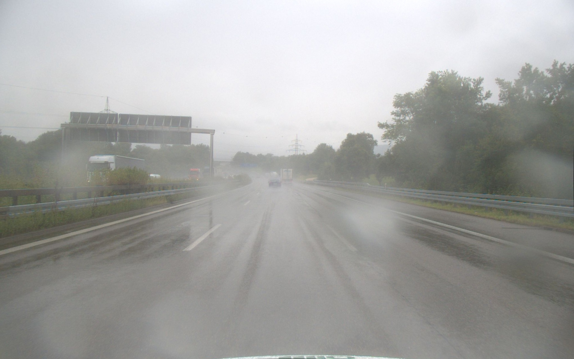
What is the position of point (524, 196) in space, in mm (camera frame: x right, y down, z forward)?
(16216, 1330, 33656)

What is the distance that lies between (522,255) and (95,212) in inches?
569

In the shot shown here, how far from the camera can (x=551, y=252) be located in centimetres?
1036

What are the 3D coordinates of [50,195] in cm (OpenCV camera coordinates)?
(-804, 59, 1606)

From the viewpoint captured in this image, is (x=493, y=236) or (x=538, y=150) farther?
(x=538, y=150)

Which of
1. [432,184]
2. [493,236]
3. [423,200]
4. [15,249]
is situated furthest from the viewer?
[432,184]

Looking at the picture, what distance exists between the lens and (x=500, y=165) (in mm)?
44130

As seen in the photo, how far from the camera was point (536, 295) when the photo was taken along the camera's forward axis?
650cm

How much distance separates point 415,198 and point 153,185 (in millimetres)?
18014

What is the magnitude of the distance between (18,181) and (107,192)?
12.6 feet

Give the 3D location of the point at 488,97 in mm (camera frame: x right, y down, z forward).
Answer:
(26379, -10093, 64837)

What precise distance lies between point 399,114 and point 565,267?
6583 centimetres

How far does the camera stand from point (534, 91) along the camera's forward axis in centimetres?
6934

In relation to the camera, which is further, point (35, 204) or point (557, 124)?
point (557, 124)

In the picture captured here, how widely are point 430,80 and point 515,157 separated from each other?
26814mm

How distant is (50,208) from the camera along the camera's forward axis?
14.4 metres

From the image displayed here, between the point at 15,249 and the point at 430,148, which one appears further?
the point at 430,148

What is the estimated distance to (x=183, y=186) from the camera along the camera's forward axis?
3769 centimetres

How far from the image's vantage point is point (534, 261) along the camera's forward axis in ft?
30.6

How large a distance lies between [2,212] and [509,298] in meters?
11.4

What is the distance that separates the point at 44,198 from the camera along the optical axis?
50.7ft

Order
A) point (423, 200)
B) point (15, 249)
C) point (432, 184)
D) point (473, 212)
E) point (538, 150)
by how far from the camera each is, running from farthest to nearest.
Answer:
point (432, 184) > point (538, 150) > point (423, 200) > point (473, 212) > point (15, 249)

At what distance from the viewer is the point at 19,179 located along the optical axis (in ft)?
57.0
